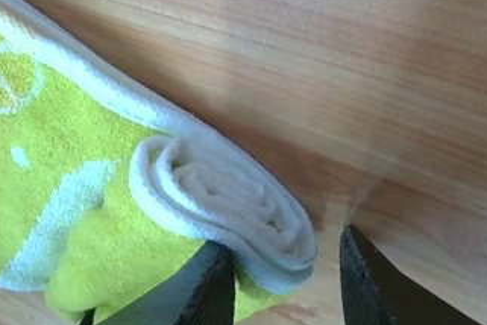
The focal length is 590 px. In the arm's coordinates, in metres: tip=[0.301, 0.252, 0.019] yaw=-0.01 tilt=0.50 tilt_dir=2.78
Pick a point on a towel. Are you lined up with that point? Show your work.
Towel: at (64, 179)
Spot straight below the gripper: (291, 238)
Error right in the picture ≈ -0.065 m
Error up in the picture ≈ 0.002 m
Picture right, in the arm's axes = (cos(yaw), sin(yaw)) = (cos(-0.01), sin(-0.01)) = (1.000, -0.010)
Picture up, in the arm's axes = (-sin(yaw), cos(yaw)) = (0.010, 1.000)
Move = error right × picture right + error up × picture up = -0.065 × (1.000, -0.010) + 0.002 × (0.010, 1.000) = (-0.065, 0.003) m
Goal = tip + move = (0.301, 0.252) + (-0.065, 0.003) = (0.236, 0.255) m
Distance to move = √((-0.065)² + 0.003²) = 0.065 m
Lined up (within 0.02 m)? 0.065 ≥ 0.02, so no
